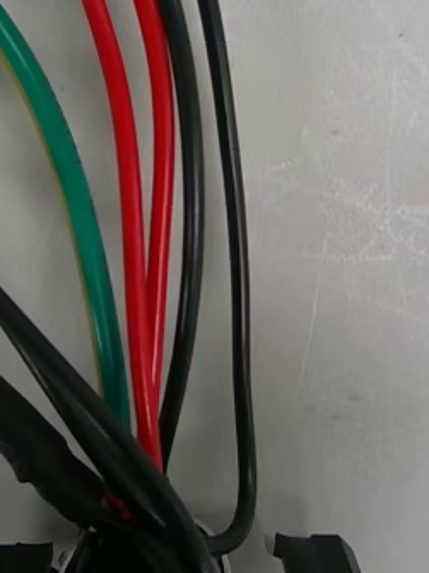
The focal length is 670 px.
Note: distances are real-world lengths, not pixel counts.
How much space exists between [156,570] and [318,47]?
7.2 cm

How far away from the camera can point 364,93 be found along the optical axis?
0.295ft

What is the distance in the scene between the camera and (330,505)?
0.360 ft

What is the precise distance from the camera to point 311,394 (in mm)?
104

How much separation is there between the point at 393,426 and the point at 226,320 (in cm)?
3.1

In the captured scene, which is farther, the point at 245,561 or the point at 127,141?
the point at 245,561

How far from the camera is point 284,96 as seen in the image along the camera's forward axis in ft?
0.294

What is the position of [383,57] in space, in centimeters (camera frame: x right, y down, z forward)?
(2.2, -3.0, 8.9)

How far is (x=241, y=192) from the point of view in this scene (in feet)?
0.301

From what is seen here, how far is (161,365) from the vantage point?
0.092 m

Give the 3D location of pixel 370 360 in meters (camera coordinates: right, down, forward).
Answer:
(0.023, 0.011, 0.102)

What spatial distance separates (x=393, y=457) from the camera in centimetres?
10.8

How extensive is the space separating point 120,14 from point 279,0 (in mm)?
21

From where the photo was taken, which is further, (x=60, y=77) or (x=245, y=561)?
(x=245, y=561)

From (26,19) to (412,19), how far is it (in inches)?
2.00

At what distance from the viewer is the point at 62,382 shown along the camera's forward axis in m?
0.082

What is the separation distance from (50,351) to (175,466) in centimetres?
3.5

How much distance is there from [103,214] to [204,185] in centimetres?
1.6

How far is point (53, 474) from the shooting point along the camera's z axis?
85mm

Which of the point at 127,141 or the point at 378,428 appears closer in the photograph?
the point at 127,141

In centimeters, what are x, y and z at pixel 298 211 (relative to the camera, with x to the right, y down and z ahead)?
(1.2, -1.1, 9.5)
